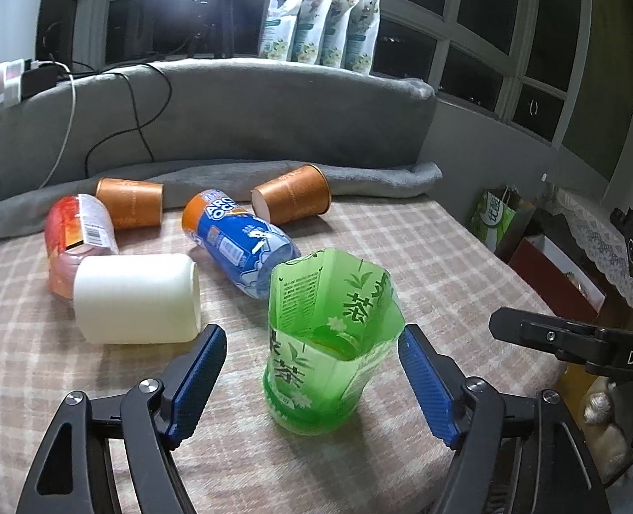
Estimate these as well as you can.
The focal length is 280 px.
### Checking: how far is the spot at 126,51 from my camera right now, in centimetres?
66.7

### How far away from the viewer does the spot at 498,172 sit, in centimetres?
62.5

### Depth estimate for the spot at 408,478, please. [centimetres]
14.4

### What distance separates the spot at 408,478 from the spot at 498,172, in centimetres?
74.7

